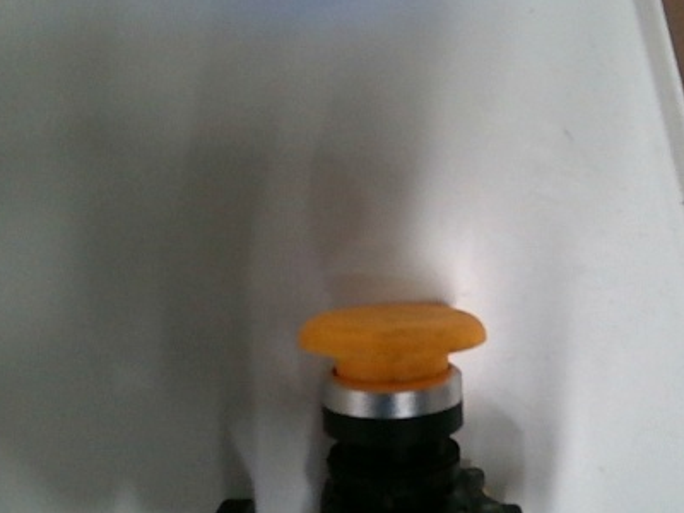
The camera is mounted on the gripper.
1. Does the spot at pixel (460,245) fall at a range of less than 7.3 cm from the camera? (Y/N)
N
2. At which pixel can you see a button, and how far away, in cm?
(390,334), 13 cm
